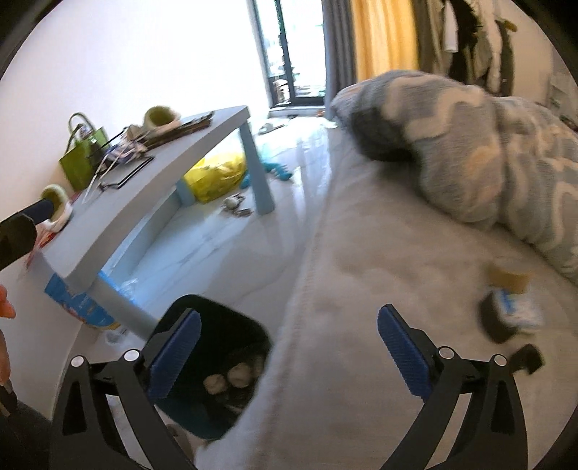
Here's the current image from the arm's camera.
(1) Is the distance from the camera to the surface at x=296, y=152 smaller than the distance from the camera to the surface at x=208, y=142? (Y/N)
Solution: N.
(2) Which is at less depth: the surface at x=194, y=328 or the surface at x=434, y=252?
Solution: The surface at x=194, y=328.
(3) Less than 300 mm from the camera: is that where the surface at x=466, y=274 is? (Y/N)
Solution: Y.
